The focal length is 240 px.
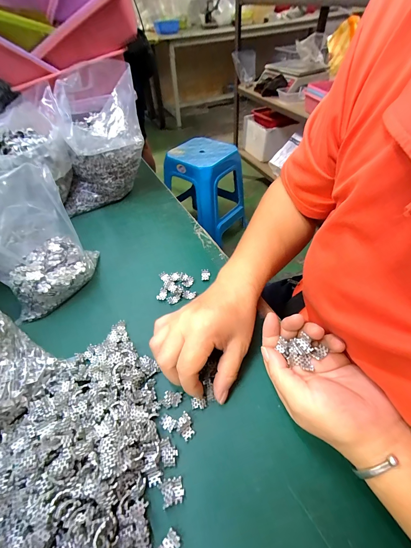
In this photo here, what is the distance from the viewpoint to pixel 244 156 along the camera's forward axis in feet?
5.192

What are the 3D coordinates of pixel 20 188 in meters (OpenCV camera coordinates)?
(-0.265, -0.122, 0.350)

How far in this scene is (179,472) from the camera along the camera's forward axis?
207 mm

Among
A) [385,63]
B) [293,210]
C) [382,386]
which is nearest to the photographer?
[385,63]

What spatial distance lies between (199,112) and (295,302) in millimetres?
2318

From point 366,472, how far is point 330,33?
209.2cm

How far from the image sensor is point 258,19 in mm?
1504

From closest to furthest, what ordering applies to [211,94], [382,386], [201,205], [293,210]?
[382,386] < [293,210] < [201,205] < [211,94]

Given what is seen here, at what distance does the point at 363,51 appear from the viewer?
16.8cm

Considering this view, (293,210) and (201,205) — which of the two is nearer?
(293,210)

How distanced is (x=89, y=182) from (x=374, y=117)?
0.450m

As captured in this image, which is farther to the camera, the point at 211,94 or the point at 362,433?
the point at 211,94

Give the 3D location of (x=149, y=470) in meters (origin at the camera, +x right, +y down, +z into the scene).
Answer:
(-0.047, 0.165, 0.206)

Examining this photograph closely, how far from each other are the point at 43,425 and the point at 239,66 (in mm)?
1508

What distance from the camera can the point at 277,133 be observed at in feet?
4.510

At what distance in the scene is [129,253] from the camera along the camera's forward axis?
1.325ft

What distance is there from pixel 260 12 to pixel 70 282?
2.050 metres

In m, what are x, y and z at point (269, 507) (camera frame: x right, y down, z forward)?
(0.050, 0.182, 0.190)

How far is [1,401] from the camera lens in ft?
0.730

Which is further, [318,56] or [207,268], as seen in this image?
[318,56]

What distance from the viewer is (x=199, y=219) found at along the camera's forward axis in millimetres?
1183

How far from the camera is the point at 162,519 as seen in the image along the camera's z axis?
188 millimetres

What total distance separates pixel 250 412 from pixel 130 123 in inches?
18.76
